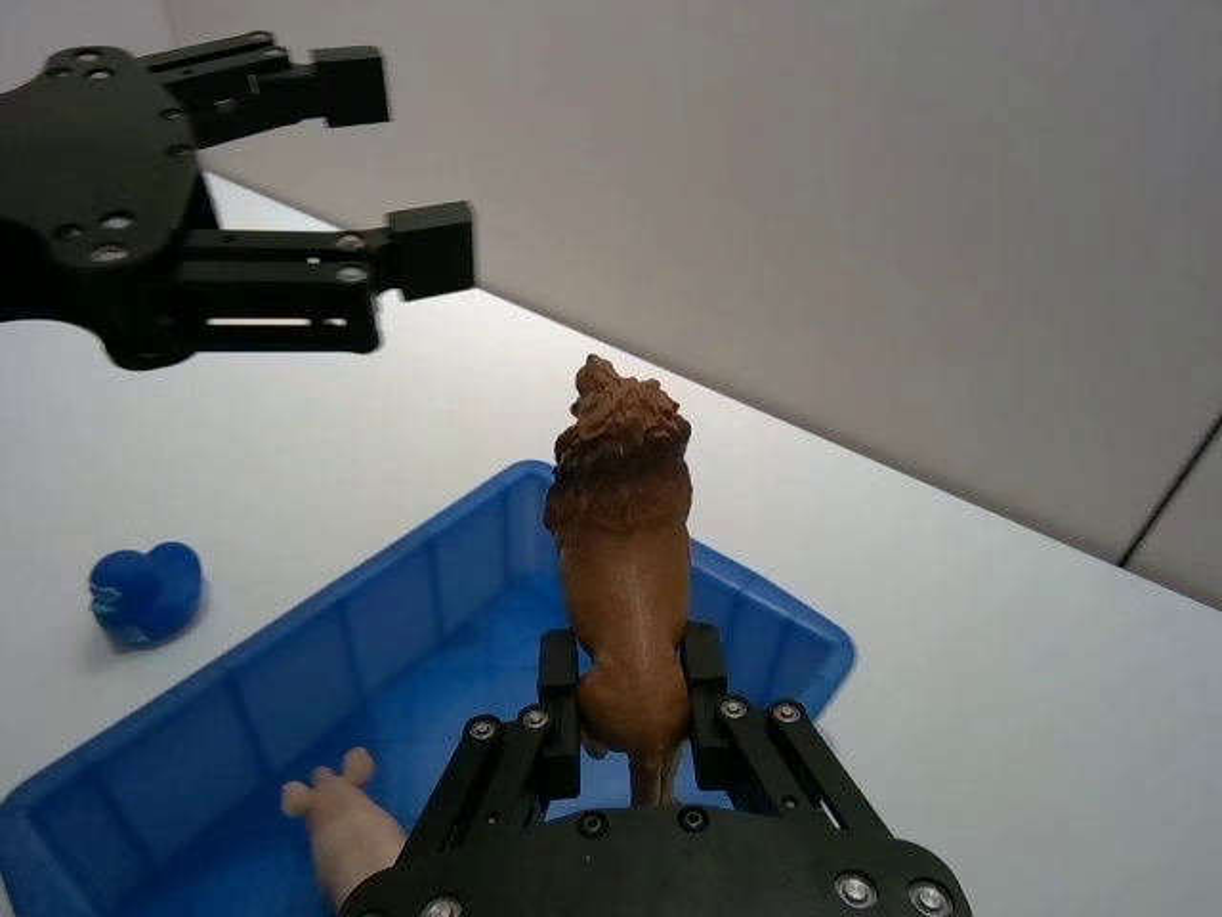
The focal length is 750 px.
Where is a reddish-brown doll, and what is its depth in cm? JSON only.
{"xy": [623, 516], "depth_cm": 16.5}
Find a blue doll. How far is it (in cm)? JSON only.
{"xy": [146, 591], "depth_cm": 33.6}
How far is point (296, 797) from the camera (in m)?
0.24
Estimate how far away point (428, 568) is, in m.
0.32
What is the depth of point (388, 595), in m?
0.31
